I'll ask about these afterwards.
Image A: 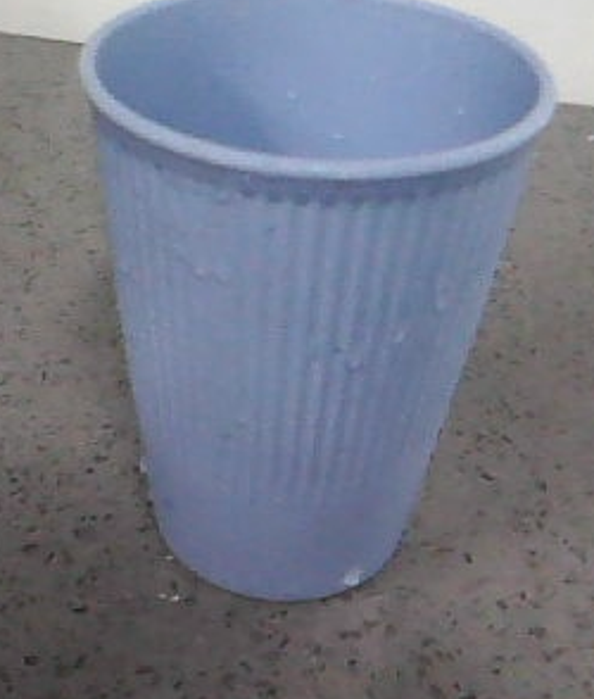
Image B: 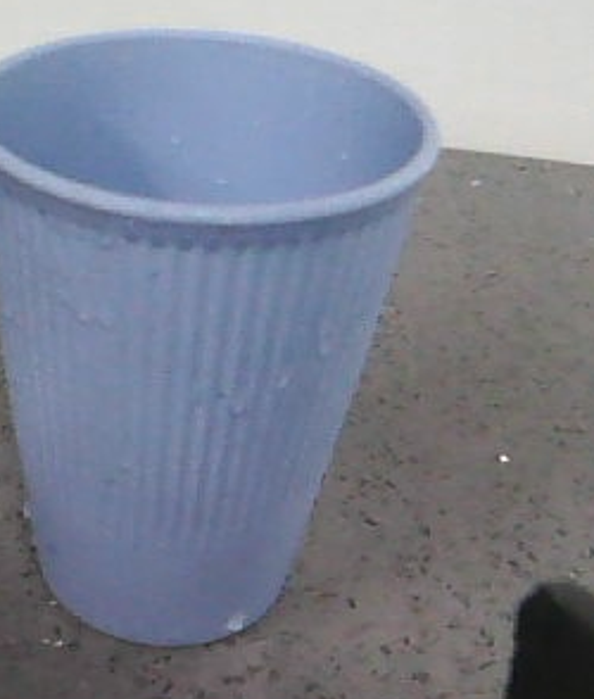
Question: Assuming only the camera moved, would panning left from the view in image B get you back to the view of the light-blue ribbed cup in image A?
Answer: Yes.

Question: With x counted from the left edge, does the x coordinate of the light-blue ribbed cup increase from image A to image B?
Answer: No.

